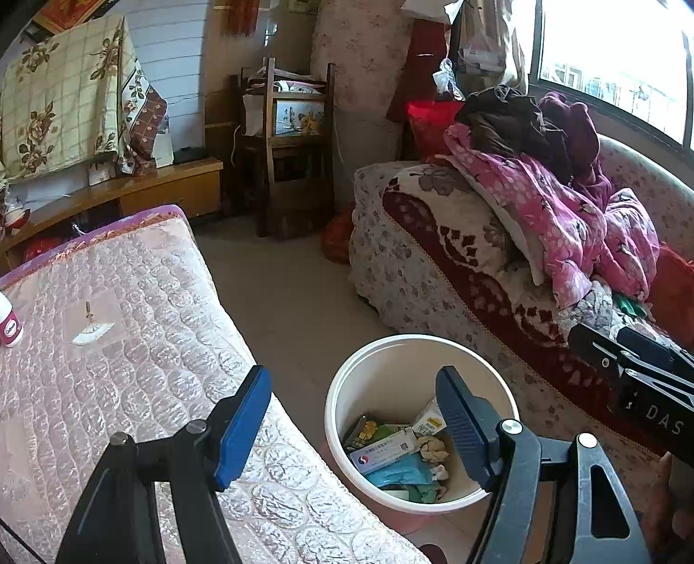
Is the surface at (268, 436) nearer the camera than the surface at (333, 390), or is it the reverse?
the surface at (268, 436)
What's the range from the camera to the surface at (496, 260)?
55.4 cm
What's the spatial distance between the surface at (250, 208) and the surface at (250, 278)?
62.7 cm
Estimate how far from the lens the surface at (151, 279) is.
34.9 cm
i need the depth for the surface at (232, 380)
23.7 cm
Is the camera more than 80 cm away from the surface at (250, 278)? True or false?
true
